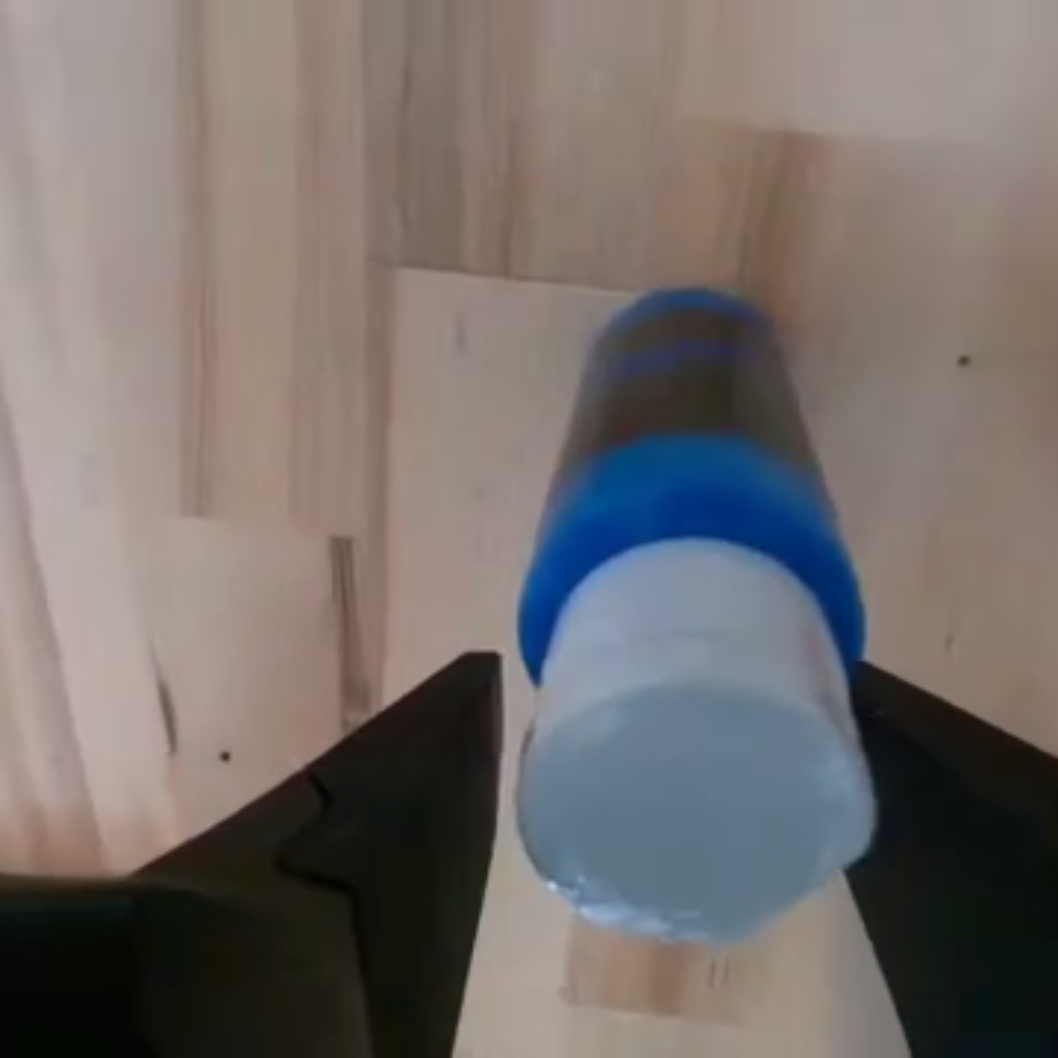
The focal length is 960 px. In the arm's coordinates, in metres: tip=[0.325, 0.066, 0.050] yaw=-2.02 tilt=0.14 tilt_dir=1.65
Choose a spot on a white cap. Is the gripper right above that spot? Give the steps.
White cap: pixel (695, 803)
Spot straight below the gripper: (677, 500)
Error right in the picture ≈ 0.004 m
Error up in the picture ≈ 0.017 m, ignoring height (the point only appears below the landing spot because of the viewpoint)
Picture right, in the arm's axes = (cos(yaw), sin(yaw)) = (cos(-2.02), sin(-2.02)) = (-0.434, -0.901)
Picture up, in the arm's axes = (-sin(yaw), cos(yaw)) = (0.901, -0.434)
Move = error right × picture right + error up × picture up = 0.004 × (-0.434, -0.901) + 0.017 × (0.901, -0.434) = (0.014, -0.011) m
Target = tip + move = (0.325, 0.066) + (0.014, -0.011) = (0.339, 0.055) m
Distance to move = √(0.014² + (-0.011)²) = 0.018 m
Lined up (within 0.02 m)? 0.018 < 0.02, so yes
